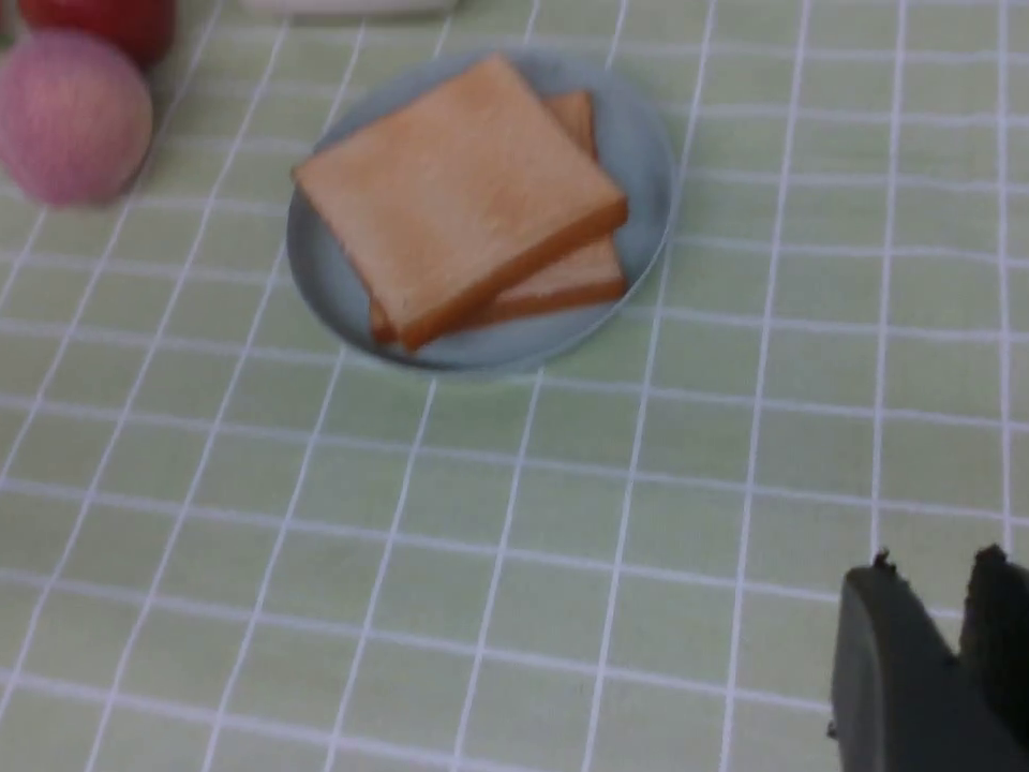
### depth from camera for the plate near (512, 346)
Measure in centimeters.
44.1 centimeters

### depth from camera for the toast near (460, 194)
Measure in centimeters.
44.8 centimeters

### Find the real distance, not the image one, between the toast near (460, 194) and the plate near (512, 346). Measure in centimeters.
7.5 centimeters

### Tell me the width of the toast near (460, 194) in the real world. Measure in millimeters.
117 millimeters

